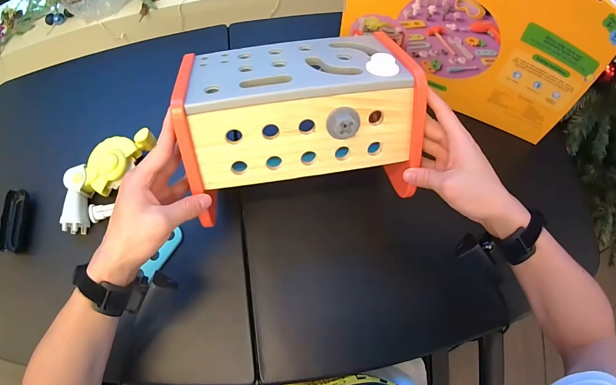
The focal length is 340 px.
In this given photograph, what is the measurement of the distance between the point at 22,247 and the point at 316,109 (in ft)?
1.634

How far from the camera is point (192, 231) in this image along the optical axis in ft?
1.485

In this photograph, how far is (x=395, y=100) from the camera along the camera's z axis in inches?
12.90

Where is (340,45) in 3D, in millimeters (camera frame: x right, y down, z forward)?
(41, -166, 369)

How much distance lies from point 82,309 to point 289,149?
26.7 centimetres

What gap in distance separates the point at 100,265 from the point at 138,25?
49.26 inches

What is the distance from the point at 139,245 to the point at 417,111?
11.78 inches

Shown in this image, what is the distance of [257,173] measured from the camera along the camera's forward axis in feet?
1.143

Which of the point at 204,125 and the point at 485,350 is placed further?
the point at 485,350

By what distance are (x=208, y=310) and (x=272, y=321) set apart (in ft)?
0.278

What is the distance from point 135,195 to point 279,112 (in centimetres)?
15.6

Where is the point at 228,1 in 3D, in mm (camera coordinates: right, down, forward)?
(-297, -755, 1184)

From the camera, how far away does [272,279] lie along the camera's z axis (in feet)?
1.409

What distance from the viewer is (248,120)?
0.313 m

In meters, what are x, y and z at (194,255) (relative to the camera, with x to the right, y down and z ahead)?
(-0.150, 0.088, 0.439)

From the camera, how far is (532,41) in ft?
1.159

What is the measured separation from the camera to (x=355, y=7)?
0.420 meters

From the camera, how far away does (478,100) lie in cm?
49.9

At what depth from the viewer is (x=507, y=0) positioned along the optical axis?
1.053 feet
